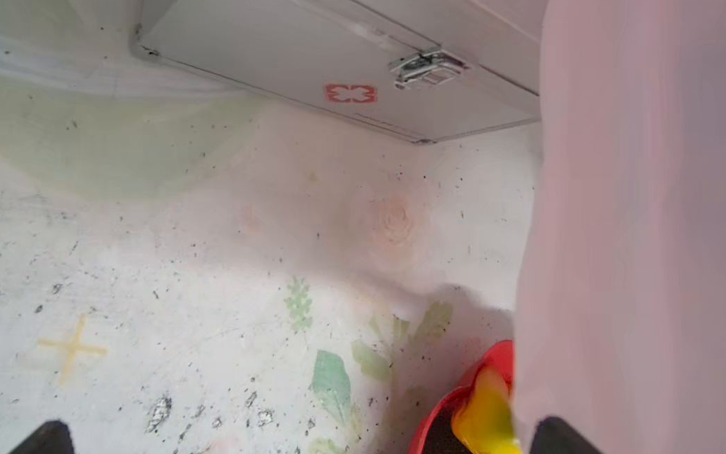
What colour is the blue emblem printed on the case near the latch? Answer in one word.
Red
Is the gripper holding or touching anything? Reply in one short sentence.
The gripper does not appear to be holding anything.
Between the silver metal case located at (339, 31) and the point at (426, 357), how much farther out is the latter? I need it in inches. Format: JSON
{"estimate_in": 7.1}
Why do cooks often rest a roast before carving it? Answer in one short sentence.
Resting helps the meat keep more of its juices when it is cut.
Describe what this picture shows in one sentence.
A silver case with a metal latch sits on a worn, pale surface with faded leaf patterns, next to a red rounded object with something yellow in it and a pale pinkish sheet-like shape on the right.
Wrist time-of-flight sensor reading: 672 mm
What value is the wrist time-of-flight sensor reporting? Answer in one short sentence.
The wrist time-of-flight sensor reports 672 mm.
